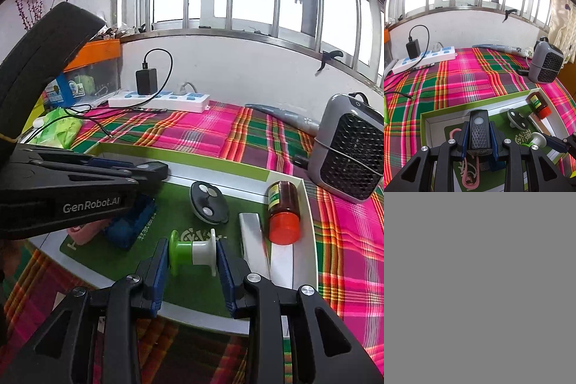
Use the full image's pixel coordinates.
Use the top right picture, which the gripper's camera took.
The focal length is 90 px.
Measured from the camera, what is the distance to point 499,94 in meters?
0.20

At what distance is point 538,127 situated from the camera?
0.454 ft

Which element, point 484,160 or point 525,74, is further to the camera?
point 525,74

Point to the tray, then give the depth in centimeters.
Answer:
(473, 103), 13.2 centimeters

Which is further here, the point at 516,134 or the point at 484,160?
the point at 516,134

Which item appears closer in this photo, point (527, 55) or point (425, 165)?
point (425, 165)

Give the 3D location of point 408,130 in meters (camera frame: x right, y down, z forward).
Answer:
(-0.130, 0.060, 0.119)

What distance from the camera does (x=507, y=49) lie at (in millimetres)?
343

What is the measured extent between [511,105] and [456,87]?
0.12 meters

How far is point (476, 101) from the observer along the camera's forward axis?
133 millimetres

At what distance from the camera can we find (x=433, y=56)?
24.9cm

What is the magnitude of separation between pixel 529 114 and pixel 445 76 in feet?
0.70

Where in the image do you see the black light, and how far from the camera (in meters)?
[479,131], 0.104 meters

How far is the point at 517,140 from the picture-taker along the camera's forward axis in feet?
0.43

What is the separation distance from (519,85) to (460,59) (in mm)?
204

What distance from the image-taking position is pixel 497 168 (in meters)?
0.09

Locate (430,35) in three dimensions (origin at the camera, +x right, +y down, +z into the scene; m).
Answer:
(-0.257, -0.327, 0.350)

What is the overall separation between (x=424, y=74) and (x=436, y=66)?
4.9cm

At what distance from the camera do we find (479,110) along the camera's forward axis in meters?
0.13
